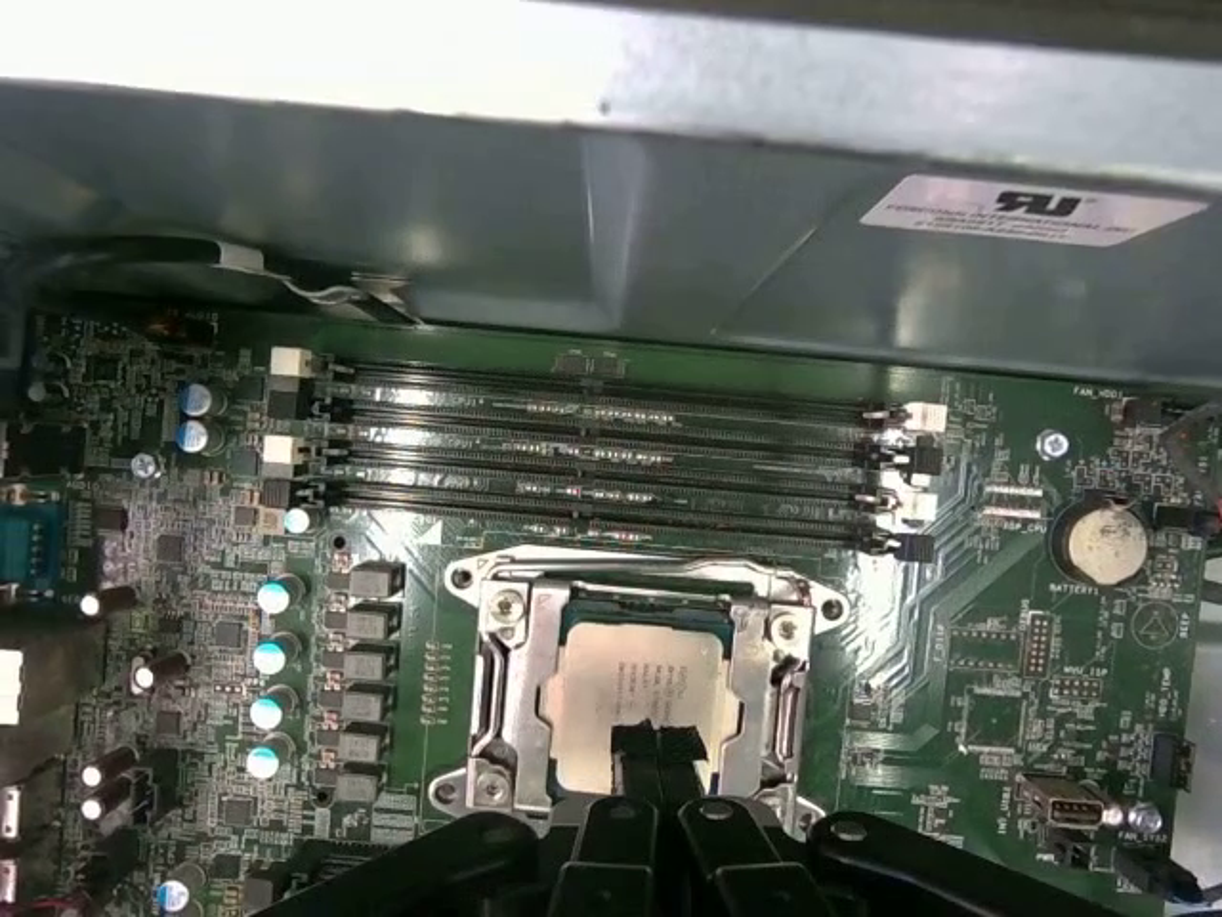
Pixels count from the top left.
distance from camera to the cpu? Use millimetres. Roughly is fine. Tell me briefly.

188 millimetres.

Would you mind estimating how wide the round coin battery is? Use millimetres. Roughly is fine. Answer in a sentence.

I'd estimate 23 millimetres.

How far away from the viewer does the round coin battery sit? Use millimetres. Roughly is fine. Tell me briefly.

Roughly 189 millimetres from the viewpoint.

